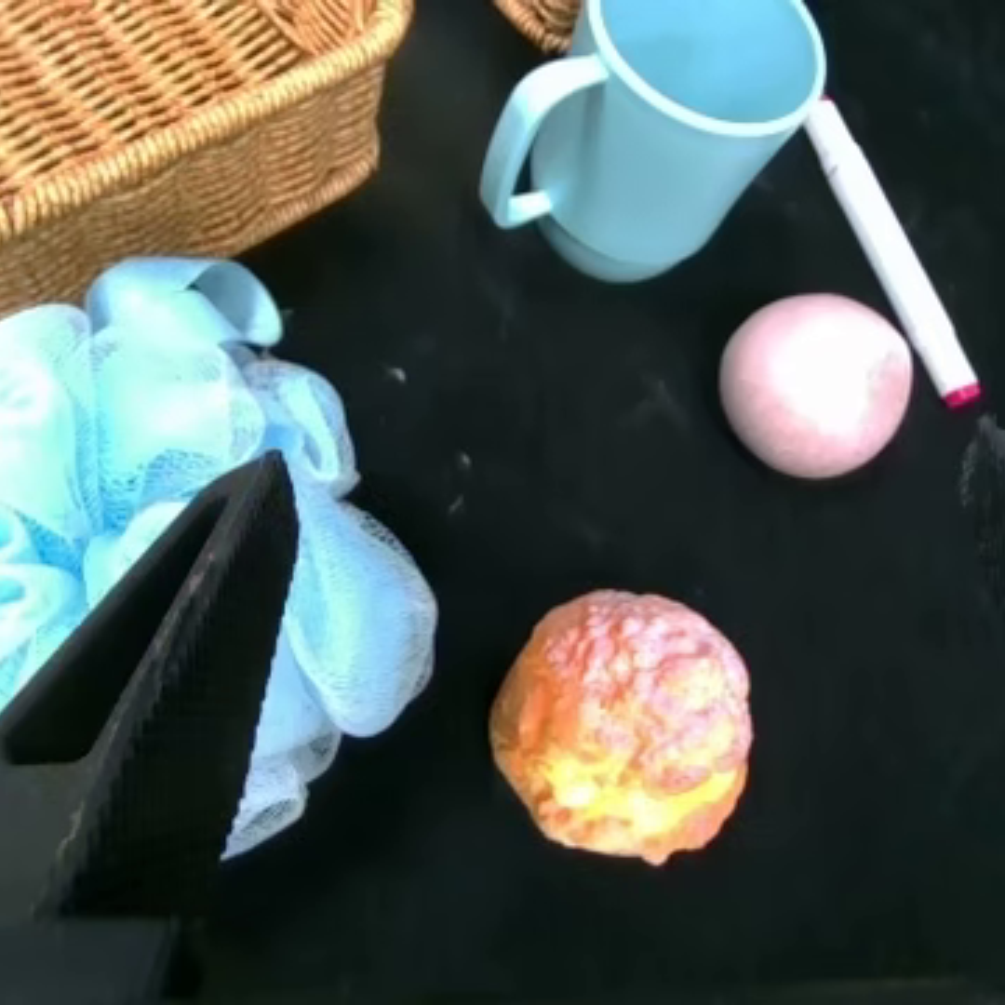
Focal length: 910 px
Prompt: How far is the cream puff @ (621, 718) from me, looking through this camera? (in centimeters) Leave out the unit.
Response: 23.6

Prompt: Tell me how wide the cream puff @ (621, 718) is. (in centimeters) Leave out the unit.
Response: 7.3

